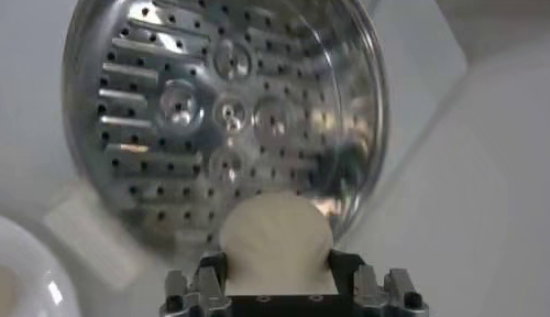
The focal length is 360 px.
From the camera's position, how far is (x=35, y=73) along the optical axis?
414 millimetres

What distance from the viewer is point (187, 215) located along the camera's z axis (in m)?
0.350

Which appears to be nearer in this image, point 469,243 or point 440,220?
point 469,243

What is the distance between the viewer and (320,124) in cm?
40.6

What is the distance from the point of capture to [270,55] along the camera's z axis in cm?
39.1

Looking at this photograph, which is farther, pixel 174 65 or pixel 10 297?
pixel 10 297

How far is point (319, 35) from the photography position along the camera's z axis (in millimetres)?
399

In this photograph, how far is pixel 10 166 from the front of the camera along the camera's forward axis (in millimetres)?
397

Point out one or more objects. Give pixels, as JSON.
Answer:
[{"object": "round cream-white dough bun", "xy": [274, 237]}]

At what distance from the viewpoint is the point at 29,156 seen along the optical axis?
0.407 meters

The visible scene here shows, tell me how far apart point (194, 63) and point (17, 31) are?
0.228m

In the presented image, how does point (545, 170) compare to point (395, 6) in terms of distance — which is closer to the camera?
point (545, 170)

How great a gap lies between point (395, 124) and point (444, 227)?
220 millimetres

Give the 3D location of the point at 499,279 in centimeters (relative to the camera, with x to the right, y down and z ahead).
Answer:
(27.4, 14.7, 43.8)

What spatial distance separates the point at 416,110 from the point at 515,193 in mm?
256

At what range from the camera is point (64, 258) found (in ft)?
1.369

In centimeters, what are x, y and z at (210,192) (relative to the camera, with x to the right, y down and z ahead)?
(-6.5, 3.4, 36.2)

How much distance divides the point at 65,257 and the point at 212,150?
0.234 metres
